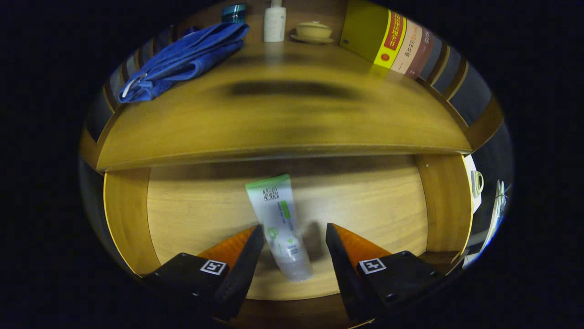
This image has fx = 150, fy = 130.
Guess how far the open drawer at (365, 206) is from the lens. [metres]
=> 0.170 m
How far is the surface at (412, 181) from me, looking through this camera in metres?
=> 0.183 m
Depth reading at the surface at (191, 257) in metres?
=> 0.063 m
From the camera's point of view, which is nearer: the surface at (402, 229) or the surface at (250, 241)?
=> The surface at (250, 241)
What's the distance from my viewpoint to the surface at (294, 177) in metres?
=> 0.175 m
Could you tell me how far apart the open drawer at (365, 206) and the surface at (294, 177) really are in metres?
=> 0.099 m
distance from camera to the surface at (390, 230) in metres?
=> 0.164 m
